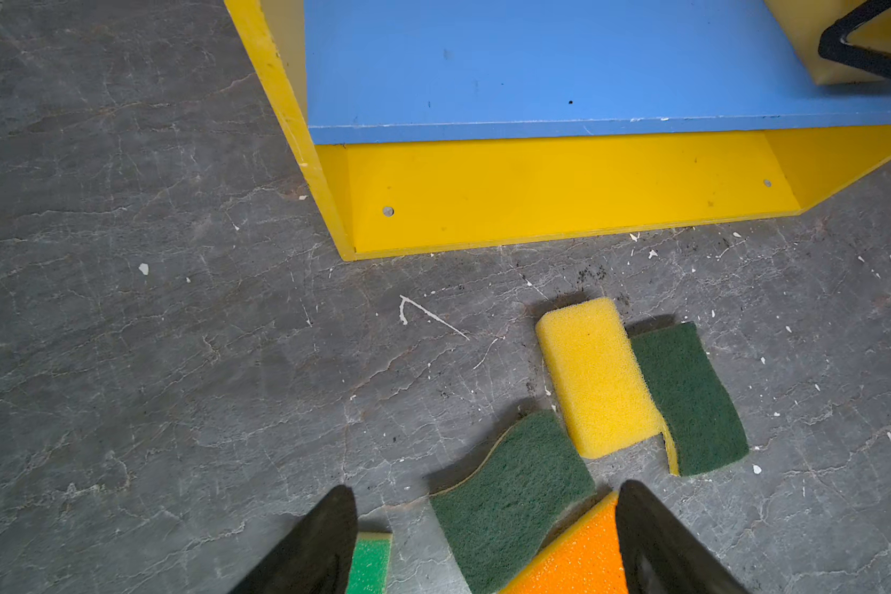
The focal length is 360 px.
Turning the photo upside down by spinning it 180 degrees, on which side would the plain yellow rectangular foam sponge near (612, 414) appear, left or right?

left

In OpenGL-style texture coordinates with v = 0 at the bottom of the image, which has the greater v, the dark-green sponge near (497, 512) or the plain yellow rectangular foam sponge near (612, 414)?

the plain yellow rectangular foam sponge

